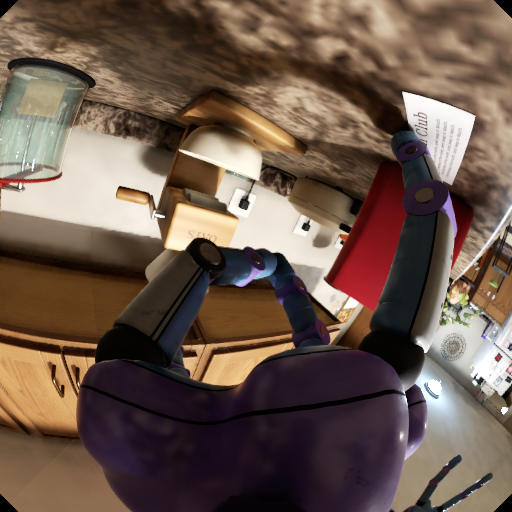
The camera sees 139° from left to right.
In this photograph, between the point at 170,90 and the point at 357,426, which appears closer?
the point at 357,426

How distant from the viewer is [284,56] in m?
0.082

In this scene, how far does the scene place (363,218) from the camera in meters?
0.173

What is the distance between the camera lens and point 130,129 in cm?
39.2

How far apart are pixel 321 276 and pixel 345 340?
4.080 feet

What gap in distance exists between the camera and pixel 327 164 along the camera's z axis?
0.300 metres

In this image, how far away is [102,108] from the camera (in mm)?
323

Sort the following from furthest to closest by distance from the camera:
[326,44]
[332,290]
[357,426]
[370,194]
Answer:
[332,290] → [370,194] → [326,44] → [357,426]

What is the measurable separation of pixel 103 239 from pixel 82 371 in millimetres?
369

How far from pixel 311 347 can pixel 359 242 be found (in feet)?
0.532

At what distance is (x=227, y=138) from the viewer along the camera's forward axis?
0.229 metres

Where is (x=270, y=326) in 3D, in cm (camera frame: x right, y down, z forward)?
(4.9, 24.0, 68.8)

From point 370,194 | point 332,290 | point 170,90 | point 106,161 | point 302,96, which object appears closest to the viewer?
point 302,96

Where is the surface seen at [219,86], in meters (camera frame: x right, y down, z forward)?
(-0.035, -0.164, 0.155)

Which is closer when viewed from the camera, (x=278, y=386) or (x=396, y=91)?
(x=278, y=386)

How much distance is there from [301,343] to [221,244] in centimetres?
21.1

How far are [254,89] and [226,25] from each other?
3.29 inches

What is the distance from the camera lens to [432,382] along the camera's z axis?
5.517 feet

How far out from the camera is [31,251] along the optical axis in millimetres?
371

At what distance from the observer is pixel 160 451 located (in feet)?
0.092

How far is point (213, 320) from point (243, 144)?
50.0 centimetres

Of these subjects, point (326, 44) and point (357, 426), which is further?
point (326, 44)

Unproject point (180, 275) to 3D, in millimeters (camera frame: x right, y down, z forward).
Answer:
(-29, 8, 78)
